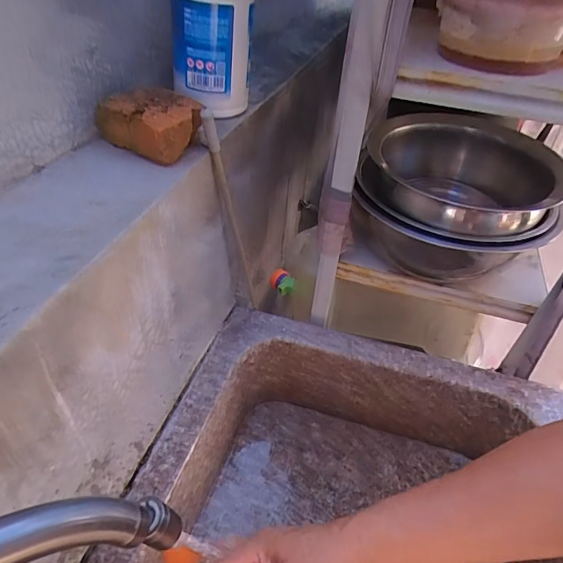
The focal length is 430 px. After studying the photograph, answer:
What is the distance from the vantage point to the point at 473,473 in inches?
12.67

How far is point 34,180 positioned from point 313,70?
2.191ft

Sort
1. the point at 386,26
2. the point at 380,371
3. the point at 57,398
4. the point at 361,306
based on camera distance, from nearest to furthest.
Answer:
the point at 57,398 < the point at 386,26 < the point at 380,371 < the point at 361,306

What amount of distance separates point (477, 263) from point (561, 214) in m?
0.112

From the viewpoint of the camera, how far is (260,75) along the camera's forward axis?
71.0cm

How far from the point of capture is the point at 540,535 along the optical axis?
0.299 metres

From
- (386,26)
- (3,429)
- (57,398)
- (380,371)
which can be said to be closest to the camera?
(3,429)

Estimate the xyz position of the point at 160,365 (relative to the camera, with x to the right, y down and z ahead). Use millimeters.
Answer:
(-145, 101, 513)

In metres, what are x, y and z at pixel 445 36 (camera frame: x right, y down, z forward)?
(0.186, -0.277, 0.484)

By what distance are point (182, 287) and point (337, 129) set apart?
272 mm

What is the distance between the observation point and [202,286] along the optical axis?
577 mm

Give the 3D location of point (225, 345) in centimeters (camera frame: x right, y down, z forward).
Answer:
(-8.7, 10.0, 66.5)

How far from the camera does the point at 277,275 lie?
2.640 feet

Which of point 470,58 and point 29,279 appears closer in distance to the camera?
point 29,279

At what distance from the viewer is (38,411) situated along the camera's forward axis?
325mm

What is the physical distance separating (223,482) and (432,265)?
1.523 feet

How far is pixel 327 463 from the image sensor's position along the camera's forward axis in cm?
71.1

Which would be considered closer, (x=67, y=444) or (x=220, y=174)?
(x=67, y=444)

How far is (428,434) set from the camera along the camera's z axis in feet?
2.342

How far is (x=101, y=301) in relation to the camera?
363 mm

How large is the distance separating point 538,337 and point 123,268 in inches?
21.88

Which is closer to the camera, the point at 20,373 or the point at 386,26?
the point at 20,373

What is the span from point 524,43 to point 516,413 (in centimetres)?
46.9
